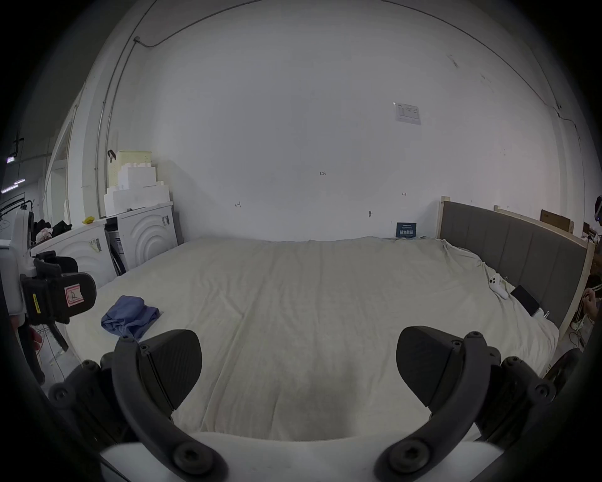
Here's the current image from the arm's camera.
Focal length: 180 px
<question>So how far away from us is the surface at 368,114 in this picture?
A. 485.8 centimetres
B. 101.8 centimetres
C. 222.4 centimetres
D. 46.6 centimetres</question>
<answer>B.</answer>
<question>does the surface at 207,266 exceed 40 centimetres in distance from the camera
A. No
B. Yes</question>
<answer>B.</answer>
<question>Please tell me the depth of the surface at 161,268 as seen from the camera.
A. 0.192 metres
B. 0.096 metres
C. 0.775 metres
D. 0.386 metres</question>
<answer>C.</answer>
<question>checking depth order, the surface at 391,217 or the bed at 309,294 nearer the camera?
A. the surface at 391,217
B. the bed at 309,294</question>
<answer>B.</answer>
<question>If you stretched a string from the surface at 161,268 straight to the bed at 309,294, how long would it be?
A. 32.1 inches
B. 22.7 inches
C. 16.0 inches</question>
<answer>A.</answer>
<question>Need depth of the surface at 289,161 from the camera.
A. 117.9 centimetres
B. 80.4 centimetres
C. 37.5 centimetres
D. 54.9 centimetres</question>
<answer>A.</answer>
